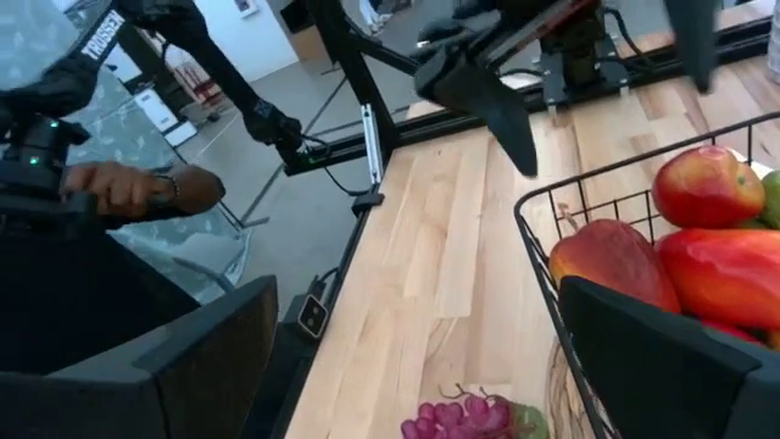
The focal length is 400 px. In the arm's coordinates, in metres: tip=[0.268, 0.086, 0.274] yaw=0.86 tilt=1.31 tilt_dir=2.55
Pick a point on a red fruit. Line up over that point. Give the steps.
Red fruit: pixel (708, 188)
Where the gripper would land: below the image
Gap right in the image ~ 0.168 m
Gap up in the image ~ 0.155 m
Image right, in the arm's axes = (cos(yaw), sin(yaw)) = (cos(0.86), sin(0.86)) = (0.652, 0.758)
Image up, in the arm's axes = (-sin(yaw), cos(yaw)) = (-0.758, 0.652)
Move = gap right * image right + gap up * image up = 0.168 * (0.652, 0.758) + 0.155 * (-0.758, 0.652) = (-0.008, 0.228) m
New position = tip + move = (0.268, 0.086) + (-0.008, 0.228) = (0.260, 0.314) m
Length of the move = sqrt((-0.008)**2 + 0.228**2) = 0.228 m
Lined up before moving (within 0.02 m)? 0.228 >= 0.02, so no
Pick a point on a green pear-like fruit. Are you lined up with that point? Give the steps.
Green pear-like fruit: pixel (773, 184)
Where the gripper would land: below the image
Gap right in the image ~ 0.216 m
Gap up in the image ~ 0.165 m
Image right, in the arm's axes = (cos(yaw), sin(yaw)) = (cos(0.86), sin(0.86)) = (0.652, 0.758)
Image up, in the arm's axes = (-sin(yaw), cos(yaw)) = (-0.758, 0.652)
Move = gap right * image right + gap up * image up = 0.216 * (0.652, 0.758) + 0.165 * (-0.758, 0.652) = (0.016, 0.271) m
New position = tip + move = (0.268, 0.086) + (0.016, 0.271) = (0.284, 0.357) m
Length of the move = sqrt(0.016**2 + 0.271**2) = 0.271 m
Lined up (within 0.02 m)? 0.271 >= 0.02, so no
